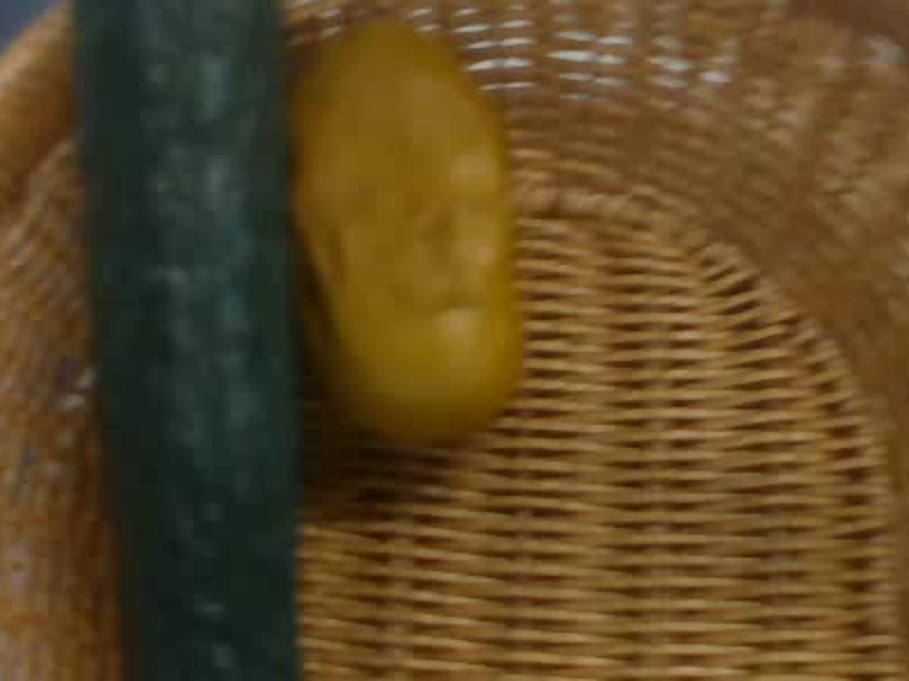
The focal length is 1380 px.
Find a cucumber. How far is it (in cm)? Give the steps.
Location: (181, 94)
Edge pixels: (105, 454), (297, 444)
Apparent size = sqrt((297 - 105)^2 + (454 - 444)^2) = 192 px
Actual size: about 3.5 cm
Depth = focal length * actual size / apparent size = 1380 * 3.5 / 192 = 25.2 cm
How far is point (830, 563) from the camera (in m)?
0.31
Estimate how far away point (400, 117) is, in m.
0.28
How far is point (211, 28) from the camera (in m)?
0.25
